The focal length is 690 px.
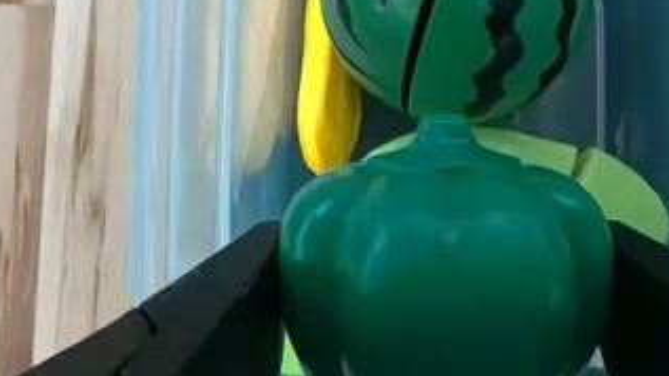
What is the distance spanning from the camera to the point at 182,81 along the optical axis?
11.7 cm

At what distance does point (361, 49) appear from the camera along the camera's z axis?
0.146 m

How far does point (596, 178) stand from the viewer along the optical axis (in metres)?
0.156

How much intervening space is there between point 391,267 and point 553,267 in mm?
20

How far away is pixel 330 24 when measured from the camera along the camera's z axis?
153 millimetres

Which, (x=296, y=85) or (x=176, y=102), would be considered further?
(x=296, y=85)

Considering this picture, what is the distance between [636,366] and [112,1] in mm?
177

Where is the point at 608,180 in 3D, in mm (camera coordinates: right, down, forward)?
(64, -2, 156)

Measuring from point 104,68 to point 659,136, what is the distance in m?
0.159

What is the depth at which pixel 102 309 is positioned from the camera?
0.693 feet

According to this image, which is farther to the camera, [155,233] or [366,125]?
[366,125]

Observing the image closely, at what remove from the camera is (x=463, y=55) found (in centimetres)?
13.5

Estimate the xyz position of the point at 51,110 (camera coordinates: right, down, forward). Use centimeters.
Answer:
(-8.3, -2.3, 20.8)

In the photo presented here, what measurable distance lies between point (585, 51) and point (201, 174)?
0.119 m

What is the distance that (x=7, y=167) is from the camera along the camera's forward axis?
0.210 meters

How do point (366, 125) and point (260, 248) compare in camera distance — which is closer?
point (260, 248)

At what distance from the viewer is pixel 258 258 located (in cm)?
9.1

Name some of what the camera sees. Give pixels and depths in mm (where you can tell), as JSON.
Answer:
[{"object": "clear rectangular tupperware", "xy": [199, 28]}, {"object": "glossy green plastic pepper", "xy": [444, 307], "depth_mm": 83}]
